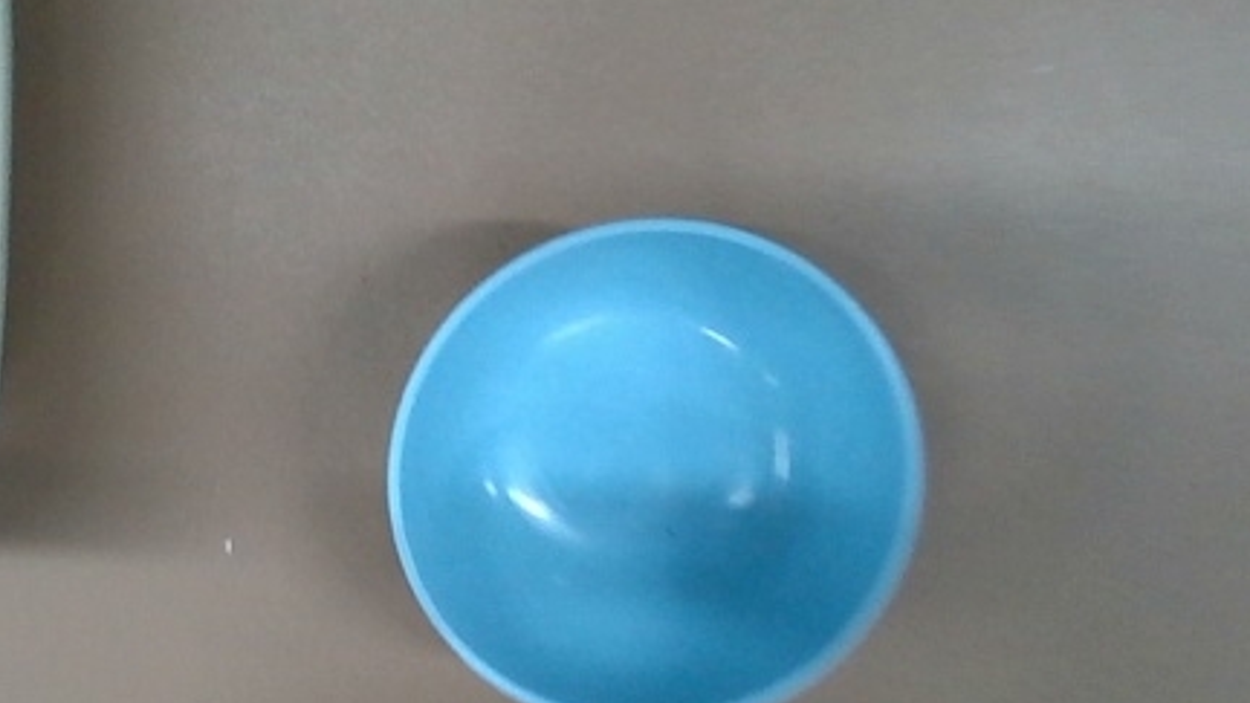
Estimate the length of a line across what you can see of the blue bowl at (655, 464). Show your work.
Real size ≈ 13.7 cm
Opposite edges: (389, 477), (921, 477)
Size in pixels = 921 - 389 = 532 px
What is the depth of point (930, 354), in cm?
33.3
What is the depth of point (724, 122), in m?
0.32
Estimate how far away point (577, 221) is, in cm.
32.7
